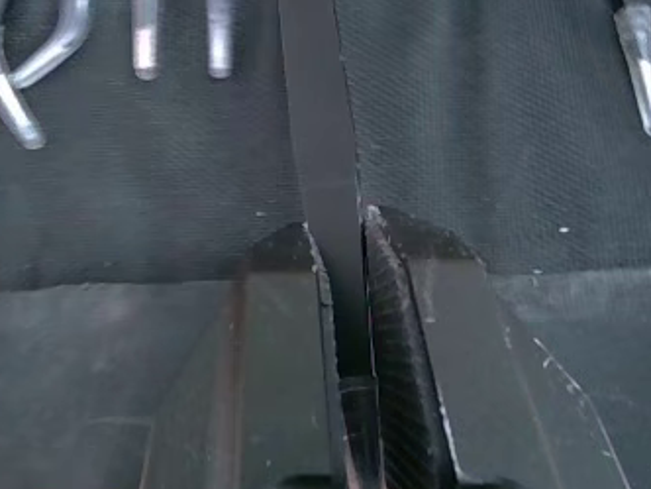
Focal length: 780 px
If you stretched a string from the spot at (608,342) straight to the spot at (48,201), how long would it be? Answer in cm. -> ~10.5 cm
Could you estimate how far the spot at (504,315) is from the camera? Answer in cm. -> ~7.4 cm
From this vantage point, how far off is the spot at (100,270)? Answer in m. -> ~0.140 m
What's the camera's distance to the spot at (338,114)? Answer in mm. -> ~111 mm
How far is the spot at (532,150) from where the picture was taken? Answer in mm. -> ~148 mm
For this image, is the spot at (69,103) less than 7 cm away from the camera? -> No
